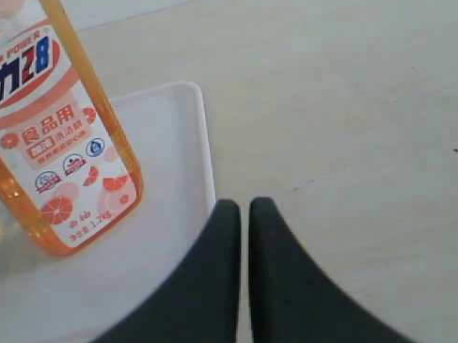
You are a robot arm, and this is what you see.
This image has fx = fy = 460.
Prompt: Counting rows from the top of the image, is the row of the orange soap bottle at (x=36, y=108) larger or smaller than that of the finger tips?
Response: The row number is smaller for the orange soap bottle at (x=36, y=108).

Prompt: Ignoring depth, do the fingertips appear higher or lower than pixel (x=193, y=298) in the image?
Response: The fingertips are higher in the image.

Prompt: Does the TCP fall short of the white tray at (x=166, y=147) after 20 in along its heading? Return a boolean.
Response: false

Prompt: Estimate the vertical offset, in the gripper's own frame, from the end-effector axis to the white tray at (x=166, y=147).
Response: It's 4.4 in down.

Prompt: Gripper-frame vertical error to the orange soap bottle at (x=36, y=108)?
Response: It's 1.2 in down in the gripper's frame.

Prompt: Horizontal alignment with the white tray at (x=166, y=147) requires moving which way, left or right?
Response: Hmm, left.

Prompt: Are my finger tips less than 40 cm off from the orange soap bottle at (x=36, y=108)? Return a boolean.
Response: true

